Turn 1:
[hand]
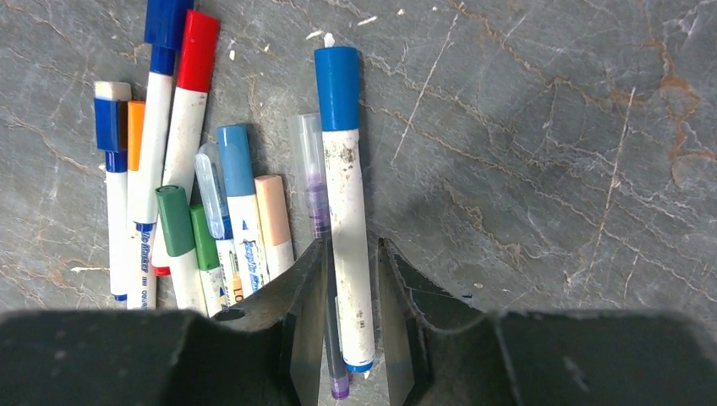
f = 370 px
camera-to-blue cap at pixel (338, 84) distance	123 mm
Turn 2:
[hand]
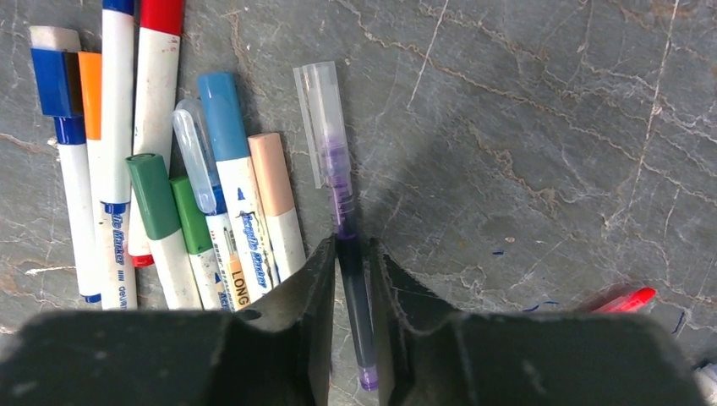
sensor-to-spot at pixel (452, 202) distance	145 mm
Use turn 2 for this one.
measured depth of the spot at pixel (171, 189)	139 mm
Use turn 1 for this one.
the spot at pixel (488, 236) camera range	157 mm
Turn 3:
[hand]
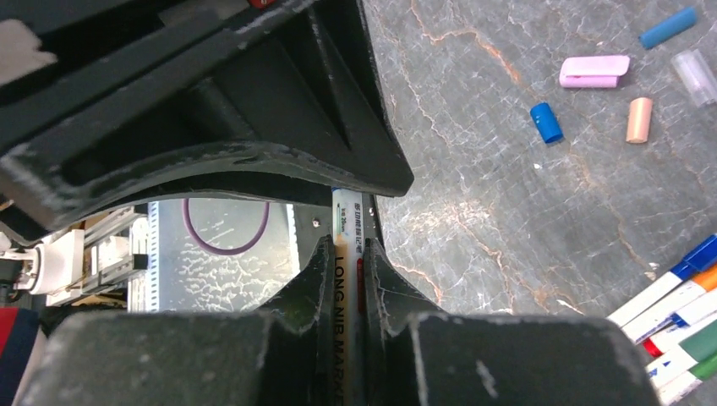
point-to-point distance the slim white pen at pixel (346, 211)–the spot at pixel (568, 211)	233 mm
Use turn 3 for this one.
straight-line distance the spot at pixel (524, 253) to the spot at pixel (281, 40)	269 mm
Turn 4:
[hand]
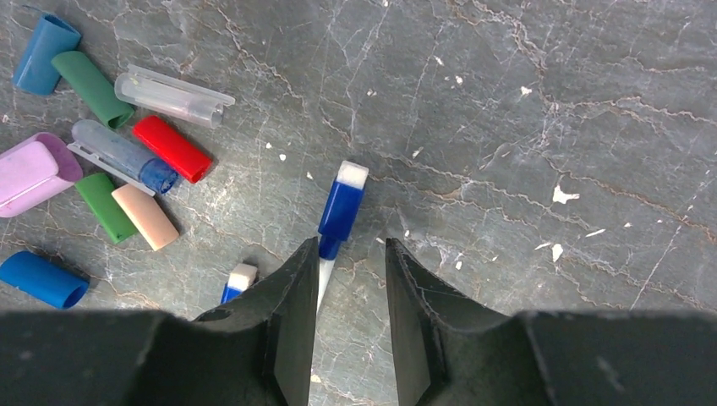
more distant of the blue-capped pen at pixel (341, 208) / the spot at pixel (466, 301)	the blue-capped pen at pixel (341, 208)
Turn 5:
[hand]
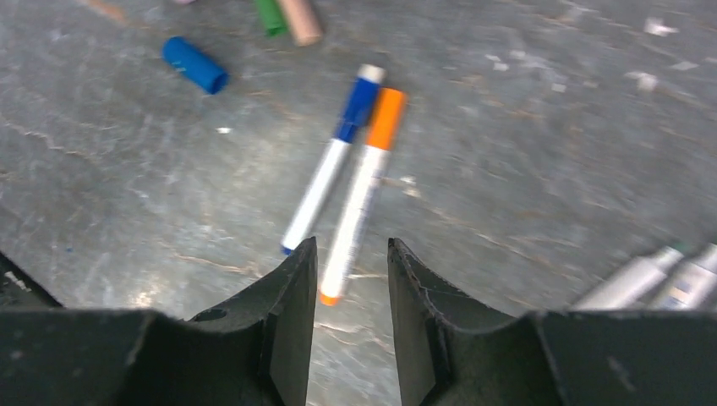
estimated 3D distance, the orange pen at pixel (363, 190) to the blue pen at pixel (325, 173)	23 mm
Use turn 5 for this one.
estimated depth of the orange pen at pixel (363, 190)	199 mm
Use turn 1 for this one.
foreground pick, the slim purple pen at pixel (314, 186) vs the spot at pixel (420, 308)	the spot at pixel (420, 308)
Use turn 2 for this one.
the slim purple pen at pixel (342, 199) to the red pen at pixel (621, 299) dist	124 mm
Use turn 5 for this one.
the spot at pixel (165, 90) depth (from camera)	203 mm
